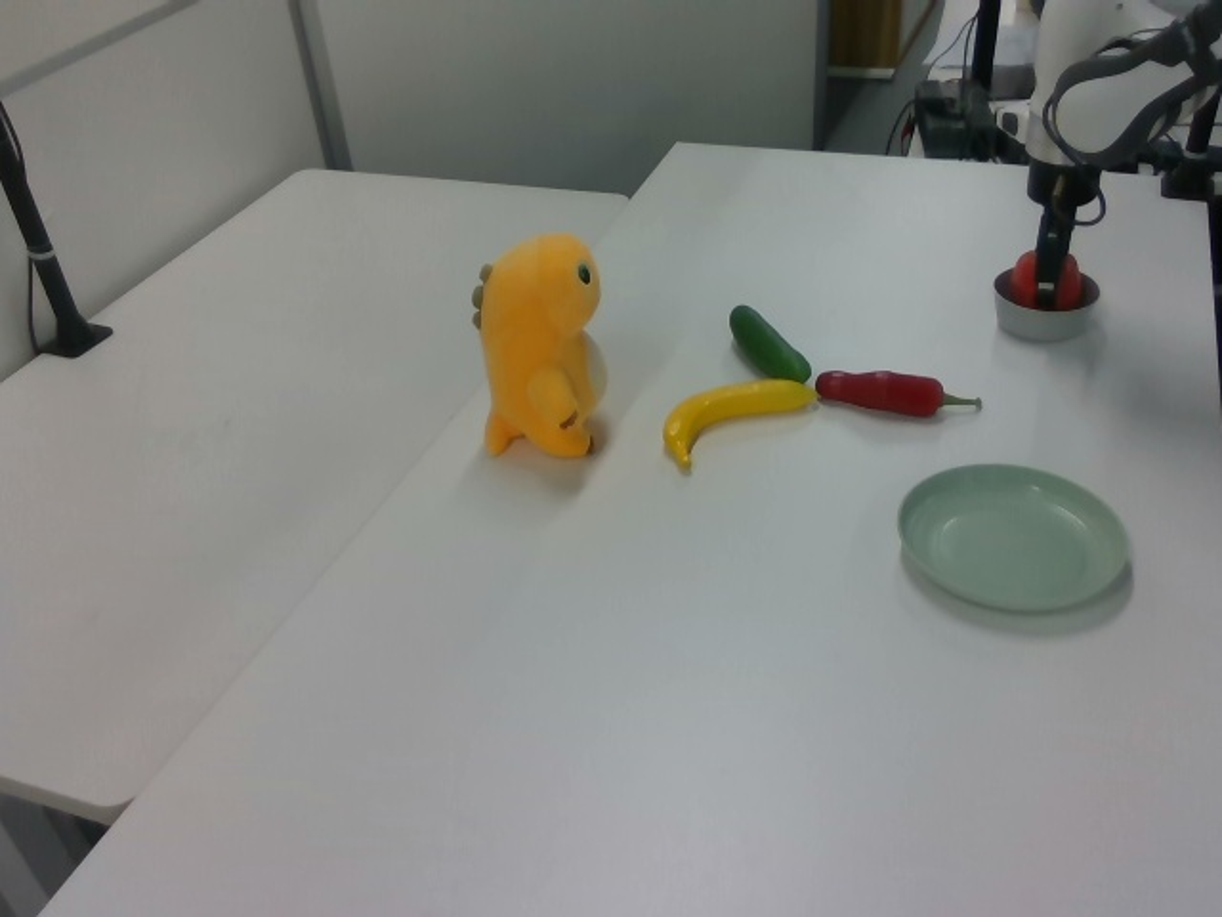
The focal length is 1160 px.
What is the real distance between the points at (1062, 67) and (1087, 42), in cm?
3.2
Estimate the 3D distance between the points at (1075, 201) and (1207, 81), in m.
0.26
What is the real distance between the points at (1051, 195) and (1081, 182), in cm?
3.3
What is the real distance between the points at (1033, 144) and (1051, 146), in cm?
2.3
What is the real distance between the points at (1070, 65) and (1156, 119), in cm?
14.6
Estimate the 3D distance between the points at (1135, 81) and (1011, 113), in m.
0.24
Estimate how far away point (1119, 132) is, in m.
1.07
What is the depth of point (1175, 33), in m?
1.00
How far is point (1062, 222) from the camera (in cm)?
127.4
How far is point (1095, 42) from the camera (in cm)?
114.1
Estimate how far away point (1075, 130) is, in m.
1.09
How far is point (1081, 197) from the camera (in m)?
1.26
